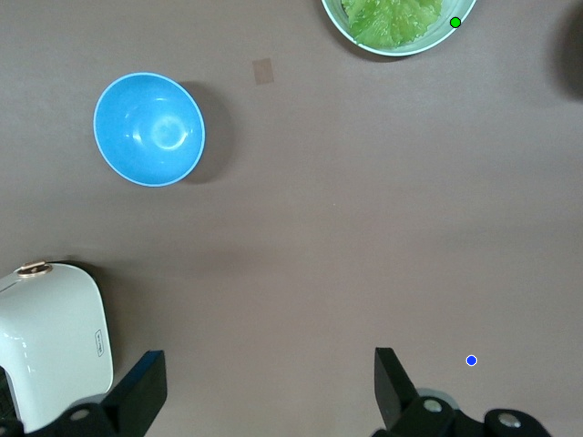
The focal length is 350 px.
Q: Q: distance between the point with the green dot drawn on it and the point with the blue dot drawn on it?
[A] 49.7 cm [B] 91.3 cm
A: A
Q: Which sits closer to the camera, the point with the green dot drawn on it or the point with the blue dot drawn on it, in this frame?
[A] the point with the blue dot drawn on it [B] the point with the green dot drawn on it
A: B
